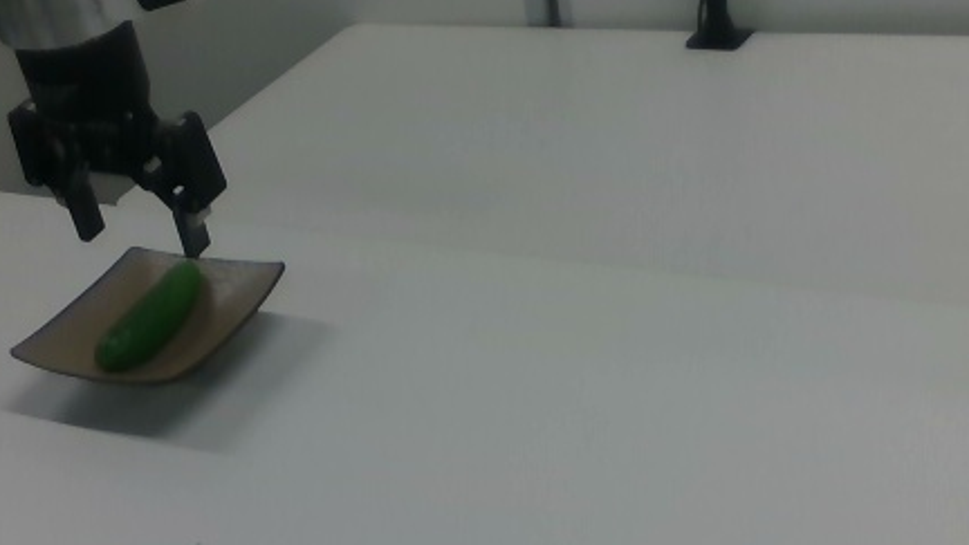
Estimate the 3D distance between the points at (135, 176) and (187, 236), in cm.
5.4
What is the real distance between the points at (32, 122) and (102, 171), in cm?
6.0
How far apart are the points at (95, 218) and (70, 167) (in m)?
0.064
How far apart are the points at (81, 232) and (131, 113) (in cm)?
12.9
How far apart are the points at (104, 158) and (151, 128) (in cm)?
4.8
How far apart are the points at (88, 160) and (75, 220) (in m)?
0.063
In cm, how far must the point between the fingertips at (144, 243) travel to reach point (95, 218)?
4.5
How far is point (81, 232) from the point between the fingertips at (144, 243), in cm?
4.7
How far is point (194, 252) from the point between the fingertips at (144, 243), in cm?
5.0
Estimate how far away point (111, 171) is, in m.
0.909
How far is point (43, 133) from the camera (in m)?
0.925
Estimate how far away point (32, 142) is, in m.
0.925
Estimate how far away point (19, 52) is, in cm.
85.6
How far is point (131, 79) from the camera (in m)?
0.862
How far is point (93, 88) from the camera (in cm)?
84.6
